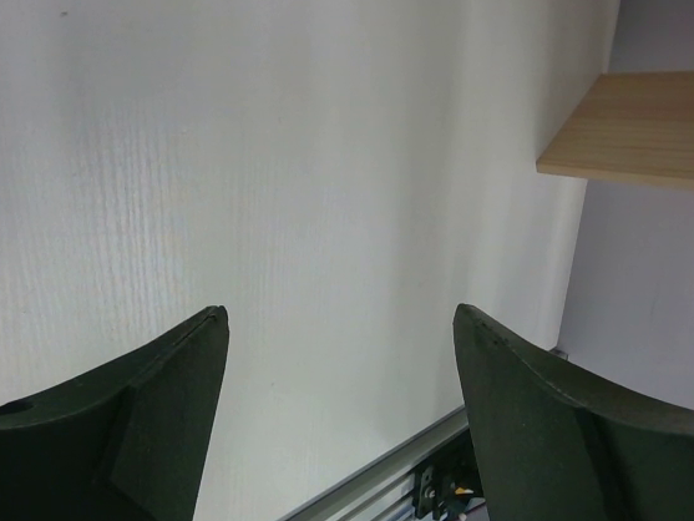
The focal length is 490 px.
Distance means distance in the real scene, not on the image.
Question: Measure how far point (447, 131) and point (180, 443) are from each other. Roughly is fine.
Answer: 38 cm

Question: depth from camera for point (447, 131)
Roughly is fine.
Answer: 43 cm

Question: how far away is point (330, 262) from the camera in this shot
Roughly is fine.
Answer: 37 cm

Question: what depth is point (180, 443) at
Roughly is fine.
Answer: 11 cm

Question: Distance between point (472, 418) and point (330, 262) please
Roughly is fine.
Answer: 25 cm

